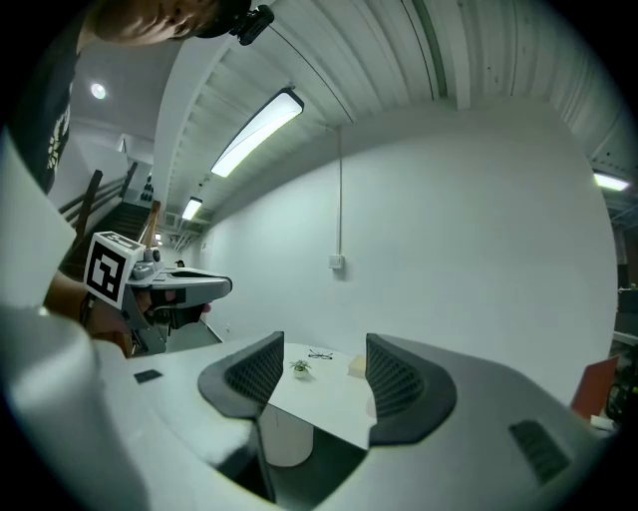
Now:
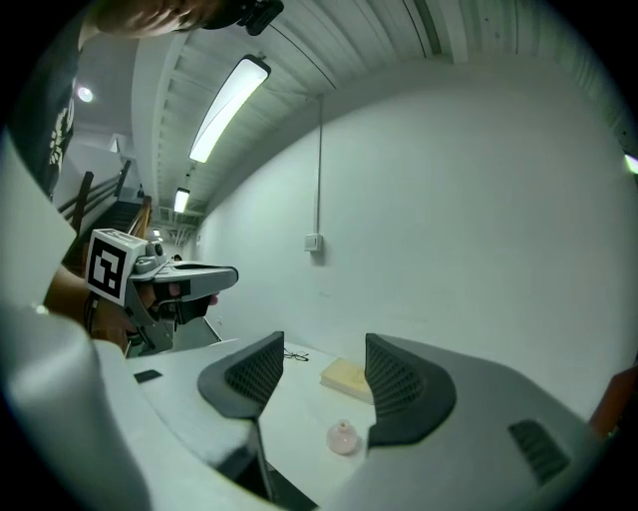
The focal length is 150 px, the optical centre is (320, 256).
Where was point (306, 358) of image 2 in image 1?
[330, 357]
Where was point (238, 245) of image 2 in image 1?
[255, 257]
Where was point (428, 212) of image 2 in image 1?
[428, 242]
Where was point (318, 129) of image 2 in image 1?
[338, 159]
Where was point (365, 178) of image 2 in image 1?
[381, 211]
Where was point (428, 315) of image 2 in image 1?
[428, 318]
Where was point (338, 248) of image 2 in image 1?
[358, 266]
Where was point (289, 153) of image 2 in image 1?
[310, 178]
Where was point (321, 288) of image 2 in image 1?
[343, 299]
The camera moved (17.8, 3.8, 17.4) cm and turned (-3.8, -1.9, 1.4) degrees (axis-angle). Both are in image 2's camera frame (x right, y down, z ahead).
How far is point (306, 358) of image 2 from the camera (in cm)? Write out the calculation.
In image 1: (330, 357)
Lens distortion: too large to triangulate
Depth ≈ 68.3 cm
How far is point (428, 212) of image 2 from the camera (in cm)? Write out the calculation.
In image 1: (428, 242)
Lens distortion: too large to triangulate
Depth ≈ 49.8 cm
